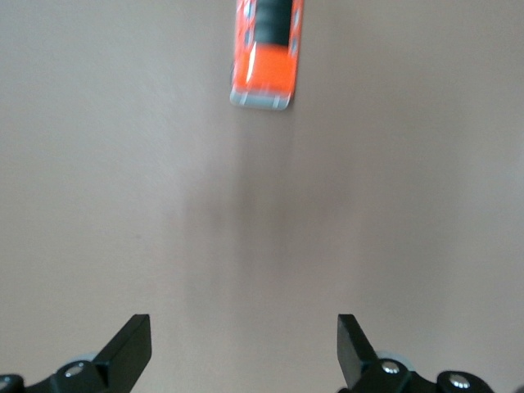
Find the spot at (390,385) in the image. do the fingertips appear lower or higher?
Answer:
The fingertips are higher in the image.
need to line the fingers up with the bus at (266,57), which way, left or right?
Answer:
Right, judging by the image.
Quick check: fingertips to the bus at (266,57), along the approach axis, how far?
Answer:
The bus at (266,57): 0.090 m.
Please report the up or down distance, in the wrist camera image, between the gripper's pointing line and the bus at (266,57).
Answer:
Just 0.163 m up.
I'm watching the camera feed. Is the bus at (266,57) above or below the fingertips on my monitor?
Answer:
The bus at (266,57) appears above the fingertips in the picture.
